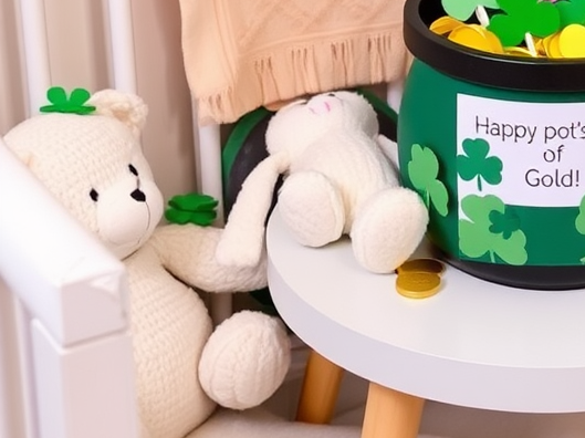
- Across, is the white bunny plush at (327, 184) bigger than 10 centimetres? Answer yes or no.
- Yes
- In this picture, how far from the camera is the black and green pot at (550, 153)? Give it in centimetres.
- Approximately 198.2 centimetres
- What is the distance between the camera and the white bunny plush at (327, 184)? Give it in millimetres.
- Approximately 2116 millimetres
